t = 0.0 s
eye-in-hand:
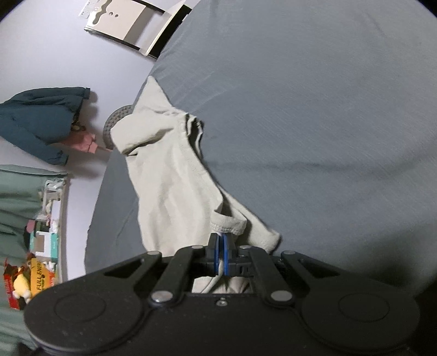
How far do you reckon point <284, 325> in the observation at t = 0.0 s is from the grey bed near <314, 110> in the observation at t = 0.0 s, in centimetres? Roughly 15.6 centimetres.
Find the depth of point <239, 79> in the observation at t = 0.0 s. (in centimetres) Roughly 21.6 centimetres from the viewpoint.
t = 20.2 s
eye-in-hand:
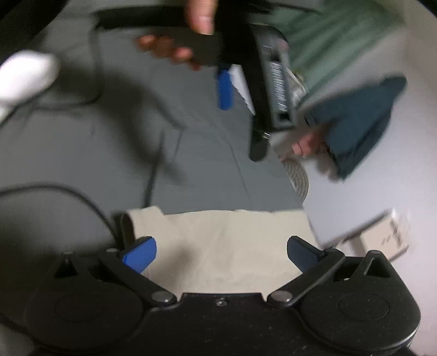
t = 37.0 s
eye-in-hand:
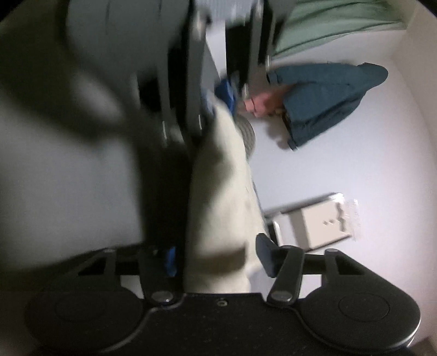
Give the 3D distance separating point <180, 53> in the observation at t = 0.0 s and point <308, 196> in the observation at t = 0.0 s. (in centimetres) Estimated: 39.0 centimetres.
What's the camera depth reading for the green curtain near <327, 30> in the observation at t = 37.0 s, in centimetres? Roughly 87.9 centimetres.
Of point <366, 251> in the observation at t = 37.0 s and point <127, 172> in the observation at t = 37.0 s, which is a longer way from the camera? That's point <366, 251> in the observation at t = 37.0 s.
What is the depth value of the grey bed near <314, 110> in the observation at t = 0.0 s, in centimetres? 14.6 centimetres from the camera.
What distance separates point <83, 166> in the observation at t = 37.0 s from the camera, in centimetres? That's 8.8 centimetres.
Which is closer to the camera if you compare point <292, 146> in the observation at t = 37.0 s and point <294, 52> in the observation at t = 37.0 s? point <294, 52> in the observation at t = 37.0 s
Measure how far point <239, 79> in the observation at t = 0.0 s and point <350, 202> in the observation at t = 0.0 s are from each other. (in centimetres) Around 18.3 centimetres, point to point.
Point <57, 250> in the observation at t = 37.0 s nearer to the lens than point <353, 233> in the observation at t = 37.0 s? yes
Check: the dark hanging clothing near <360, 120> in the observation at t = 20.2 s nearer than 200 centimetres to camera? yes
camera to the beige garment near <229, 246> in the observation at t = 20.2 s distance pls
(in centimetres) The camera is 23.5 centimetres from the beige garment near <229, 246> in the observation at t = 20.2 s.
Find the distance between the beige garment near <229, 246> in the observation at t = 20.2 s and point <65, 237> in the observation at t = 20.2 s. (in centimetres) The distance is about 17.6 centimetres.
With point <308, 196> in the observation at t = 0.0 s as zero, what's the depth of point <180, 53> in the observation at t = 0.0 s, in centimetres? 21.0 centimetres more distance.
